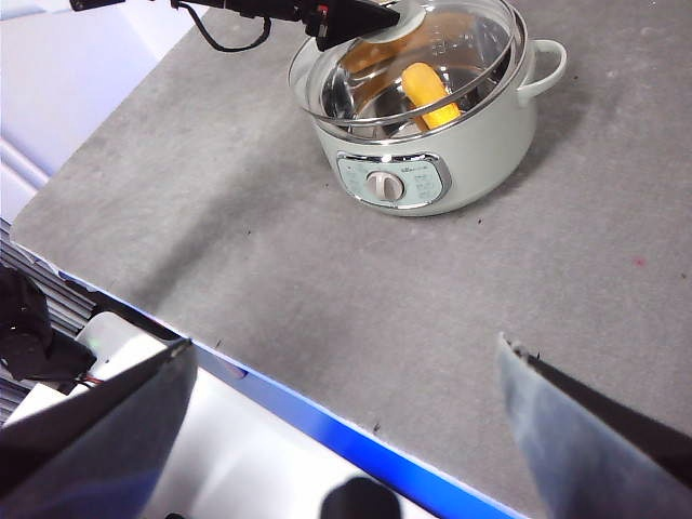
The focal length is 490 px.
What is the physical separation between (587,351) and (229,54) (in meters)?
0.784

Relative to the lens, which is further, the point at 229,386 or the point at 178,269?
the point at 178,269

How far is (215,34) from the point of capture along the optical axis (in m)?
0.957

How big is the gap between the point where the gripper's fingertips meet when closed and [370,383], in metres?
0.354

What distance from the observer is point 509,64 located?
46.4cm

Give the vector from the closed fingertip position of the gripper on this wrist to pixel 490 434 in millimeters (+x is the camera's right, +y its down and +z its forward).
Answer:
(115, 124, 282)

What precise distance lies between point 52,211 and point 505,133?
2.368 ft

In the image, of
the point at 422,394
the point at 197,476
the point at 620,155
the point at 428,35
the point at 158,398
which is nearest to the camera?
the point at 158,398

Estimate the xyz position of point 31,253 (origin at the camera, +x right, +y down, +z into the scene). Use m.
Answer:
(-0.502, -0.007, 0.761)

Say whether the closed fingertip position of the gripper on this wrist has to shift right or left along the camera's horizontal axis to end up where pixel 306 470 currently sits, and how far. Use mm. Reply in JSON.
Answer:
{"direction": "left", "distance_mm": 45}

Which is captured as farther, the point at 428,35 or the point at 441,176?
the point at 428,35

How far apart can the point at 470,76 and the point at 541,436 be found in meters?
0.523

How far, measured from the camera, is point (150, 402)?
4.07 inches

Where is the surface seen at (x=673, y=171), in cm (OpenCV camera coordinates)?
(31.9, -8.7, 49.0)

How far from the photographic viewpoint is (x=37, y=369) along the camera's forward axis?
1.744 ft

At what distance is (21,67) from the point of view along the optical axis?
1304 mm

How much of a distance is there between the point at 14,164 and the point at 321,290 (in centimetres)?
122.5

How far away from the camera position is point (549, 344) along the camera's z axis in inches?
17.29

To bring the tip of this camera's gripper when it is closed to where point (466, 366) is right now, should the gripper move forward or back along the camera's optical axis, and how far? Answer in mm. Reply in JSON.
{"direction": "forward", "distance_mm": 319}

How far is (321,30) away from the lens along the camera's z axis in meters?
0.510

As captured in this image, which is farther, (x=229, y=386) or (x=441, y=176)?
(x=229, y=386)

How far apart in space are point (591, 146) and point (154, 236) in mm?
573

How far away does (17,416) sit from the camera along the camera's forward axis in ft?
1.889

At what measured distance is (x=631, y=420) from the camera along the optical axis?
92 mm

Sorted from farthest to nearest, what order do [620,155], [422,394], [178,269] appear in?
1. [178,269]
2. [620,155]
3. [422,394]

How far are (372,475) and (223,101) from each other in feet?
2.113

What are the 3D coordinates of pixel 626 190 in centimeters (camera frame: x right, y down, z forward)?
(27.5, -6.8, 49.5)
